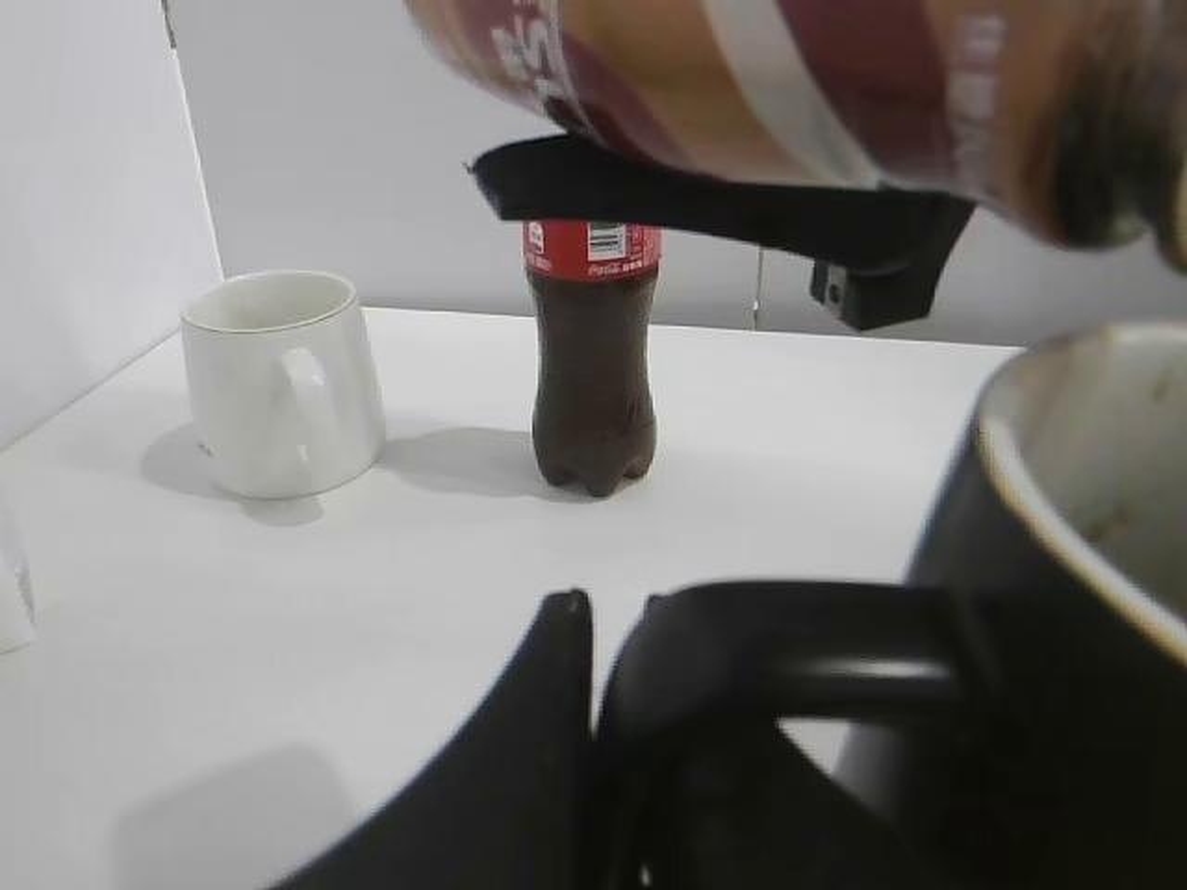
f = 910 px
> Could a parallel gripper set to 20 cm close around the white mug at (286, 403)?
Yes.
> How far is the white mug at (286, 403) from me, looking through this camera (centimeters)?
Roughly 41.5 cm.
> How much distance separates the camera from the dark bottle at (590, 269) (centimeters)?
It's 38.8 cm away.
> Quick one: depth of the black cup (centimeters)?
I'd say 7.6 cm.
